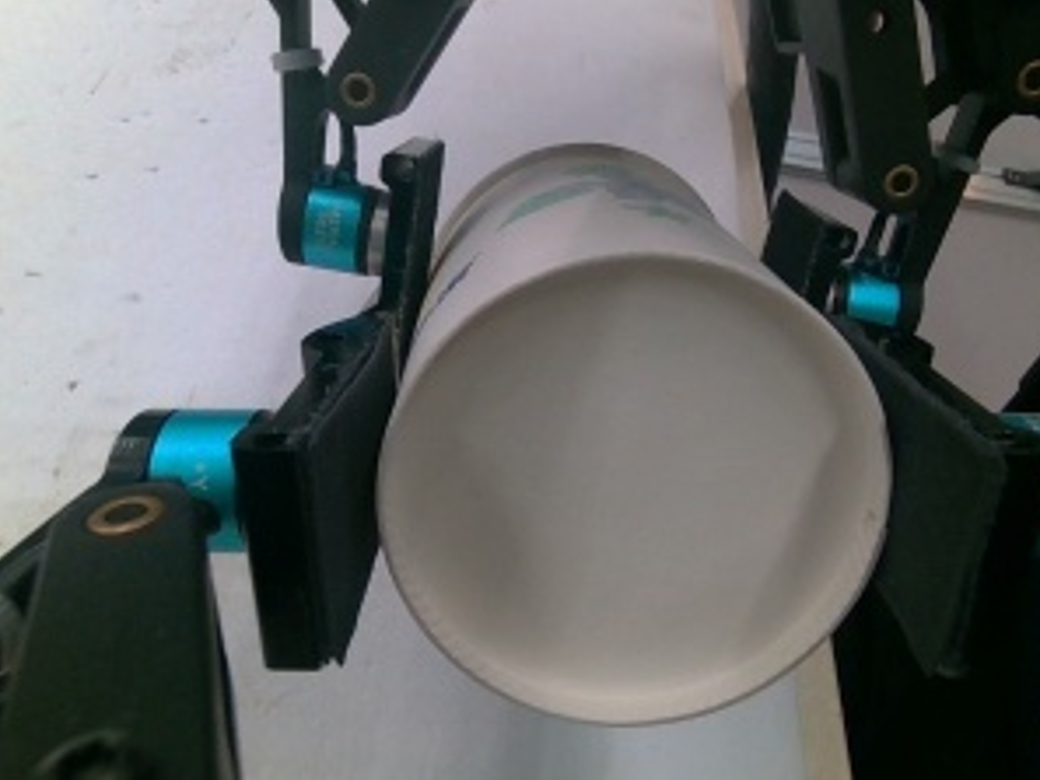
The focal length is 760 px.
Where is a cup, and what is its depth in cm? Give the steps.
Position in the image: (635, 466)
Opposite edges: (428, 633), (779, 282)
Size in the image = sqrt((779 - 428)^2 + (633 - 282)^2) = 496 px
Real size ≈ 5.3 cm
Distance = focal length * real size / size in the image = 760 * 5.3 / 496 = 8.1 cm
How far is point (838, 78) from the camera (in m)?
0.12
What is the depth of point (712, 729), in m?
0.18
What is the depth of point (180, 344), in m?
0.22
